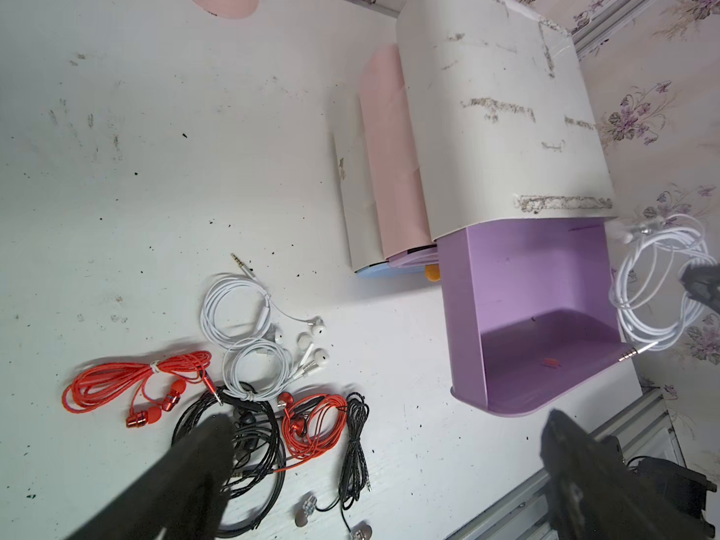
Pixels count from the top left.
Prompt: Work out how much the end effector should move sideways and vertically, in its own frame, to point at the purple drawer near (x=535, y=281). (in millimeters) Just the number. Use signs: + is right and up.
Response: 150, -100

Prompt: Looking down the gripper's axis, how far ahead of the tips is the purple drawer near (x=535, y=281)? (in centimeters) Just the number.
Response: 22.0

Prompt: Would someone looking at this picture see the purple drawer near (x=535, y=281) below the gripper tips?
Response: no

